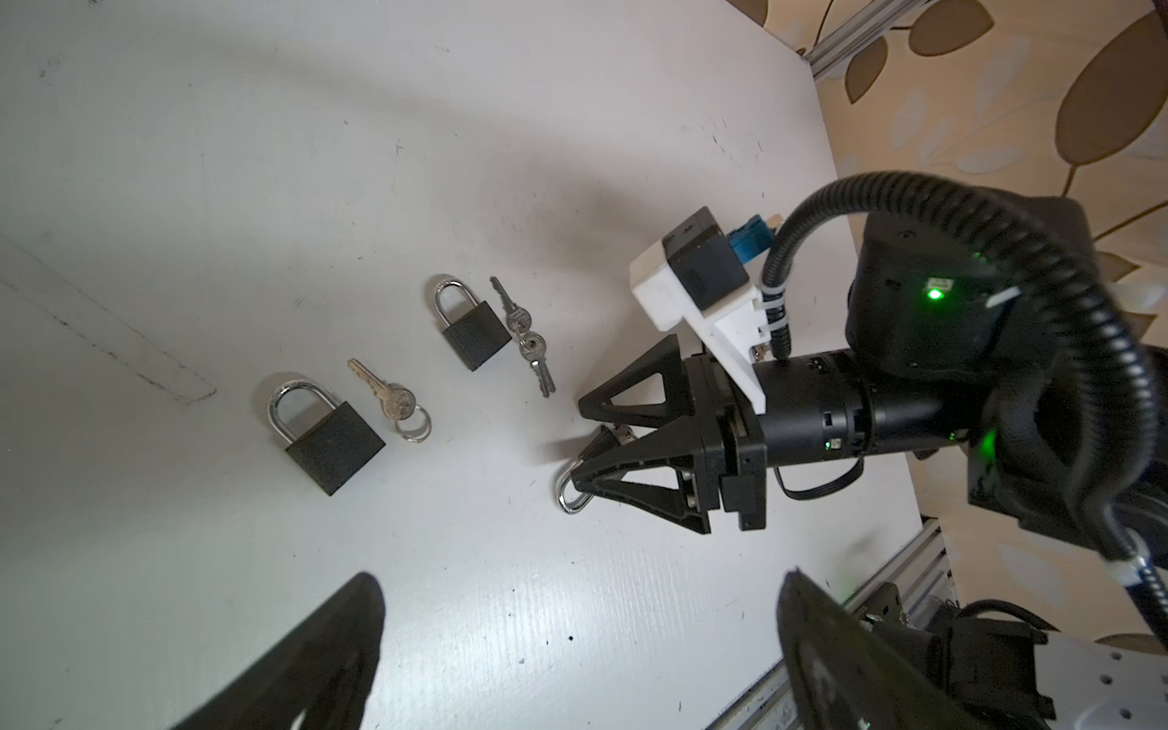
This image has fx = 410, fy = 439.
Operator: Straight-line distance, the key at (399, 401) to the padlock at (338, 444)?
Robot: 3.6 centimetres
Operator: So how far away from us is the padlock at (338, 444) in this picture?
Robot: 19.1 centimetres
